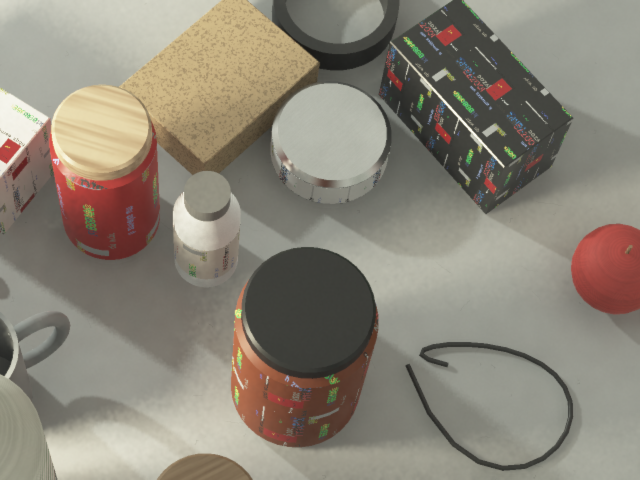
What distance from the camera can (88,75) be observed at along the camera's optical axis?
1187 millimetres

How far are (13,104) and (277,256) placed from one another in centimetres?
23.5

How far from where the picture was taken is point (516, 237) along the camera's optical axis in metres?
1.159

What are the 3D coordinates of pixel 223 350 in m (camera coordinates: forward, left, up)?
(1.109, 0.066, -0.075)

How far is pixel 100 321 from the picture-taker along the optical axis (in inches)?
43.74

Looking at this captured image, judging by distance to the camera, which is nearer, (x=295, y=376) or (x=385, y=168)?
(x=295, y=376)

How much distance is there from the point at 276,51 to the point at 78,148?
0.212m

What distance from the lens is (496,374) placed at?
1116 mm

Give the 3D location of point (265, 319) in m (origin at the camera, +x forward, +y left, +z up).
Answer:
(0.960, 0.032, -0.047)

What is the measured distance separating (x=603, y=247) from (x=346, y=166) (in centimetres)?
18.5

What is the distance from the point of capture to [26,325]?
1020 millimetres

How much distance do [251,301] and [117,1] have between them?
1.141 ft

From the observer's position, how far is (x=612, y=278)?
3.588 feet

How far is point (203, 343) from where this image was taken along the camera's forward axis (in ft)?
3.642

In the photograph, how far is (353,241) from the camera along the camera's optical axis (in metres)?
1.149

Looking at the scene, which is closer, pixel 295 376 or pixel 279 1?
pixel 295 376

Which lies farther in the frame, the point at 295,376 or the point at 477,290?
the point at 477,290
